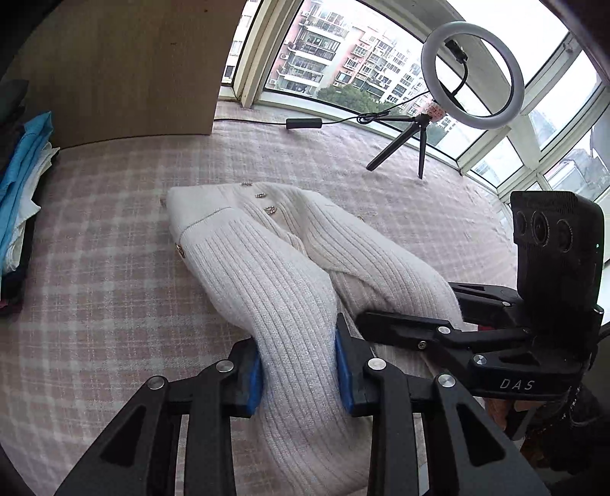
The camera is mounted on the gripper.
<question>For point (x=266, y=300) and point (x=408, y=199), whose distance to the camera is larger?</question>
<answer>point (x=408, y=199)</answer>
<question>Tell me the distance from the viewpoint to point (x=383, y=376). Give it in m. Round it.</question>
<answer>0.07</answer>
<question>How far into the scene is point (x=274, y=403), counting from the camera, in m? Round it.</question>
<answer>0.09</answer>
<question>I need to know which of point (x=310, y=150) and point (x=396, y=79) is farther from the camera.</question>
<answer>point (x=396, y=79)</answer>
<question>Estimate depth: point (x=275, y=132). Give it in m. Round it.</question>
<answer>0.39</answer>
